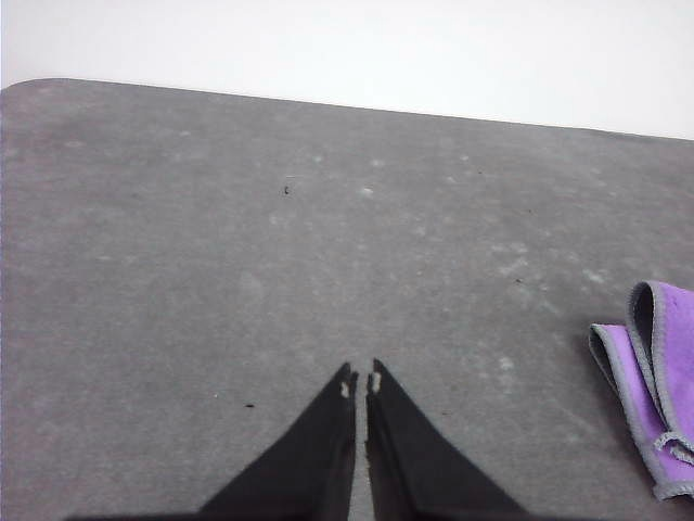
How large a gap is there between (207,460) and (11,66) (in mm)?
673

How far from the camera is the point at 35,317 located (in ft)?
0.94

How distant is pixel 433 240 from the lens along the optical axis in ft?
1.37

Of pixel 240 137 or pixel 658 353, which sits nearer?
pixel 658 353

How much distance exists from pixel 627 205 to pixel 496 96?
0.27m

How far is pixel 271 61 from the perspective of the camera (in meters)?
0.67

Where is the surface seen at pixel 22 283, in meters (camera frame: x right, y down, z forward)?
(-0.211, 0.015, 0.308)

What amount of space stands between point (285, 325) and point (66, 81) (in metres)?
0.56

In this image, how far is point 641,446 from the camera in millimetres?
250

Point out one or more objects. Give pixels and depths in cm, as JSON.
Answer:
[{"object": "clothes", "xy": [660, 382], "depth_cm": 26.8}]

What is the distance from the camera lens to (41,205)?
1.267 feet

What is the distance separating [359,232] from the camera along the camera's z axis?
1.358ft

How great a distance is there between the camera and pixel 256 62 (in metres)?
0.67

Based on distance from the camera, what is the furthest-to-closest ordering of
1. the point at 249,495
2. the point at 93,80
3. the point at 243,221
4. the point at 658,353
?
1. the point at 93,80
2. the point at 243,221
3. the point at 658,353
4. the point at 249,495

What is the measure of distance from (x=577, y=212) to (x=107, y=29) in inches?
24.01

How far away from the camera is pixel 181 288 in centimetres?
32.3

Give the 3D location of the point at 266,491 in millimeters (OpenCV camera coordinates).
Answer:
(-14, 34, 73)

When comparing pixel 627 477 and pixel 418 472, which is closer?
pixel 418 472
